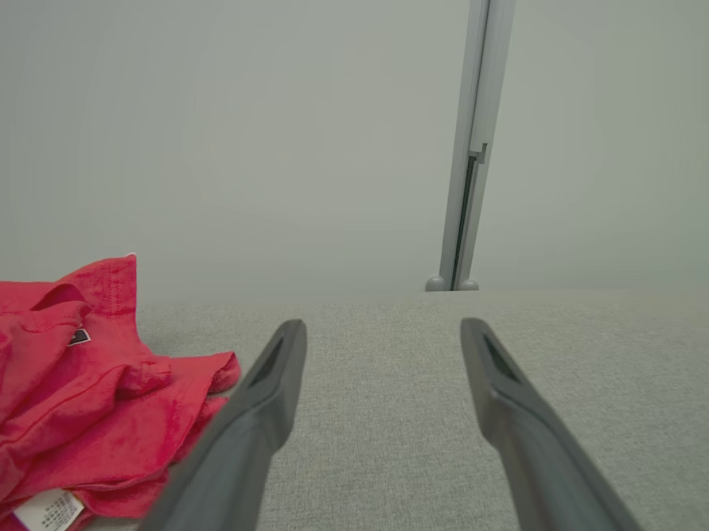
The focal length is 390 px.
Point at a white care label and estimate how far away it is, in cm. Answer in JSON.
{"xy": [47, 514], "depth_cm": 18.8}
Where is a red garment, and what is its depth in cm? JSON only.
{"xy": [29, 415], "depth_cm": 18.1}
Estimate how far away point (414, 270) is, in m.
0.798
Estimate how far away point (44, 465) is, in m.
0.188
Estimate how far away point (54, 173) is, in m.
0.620
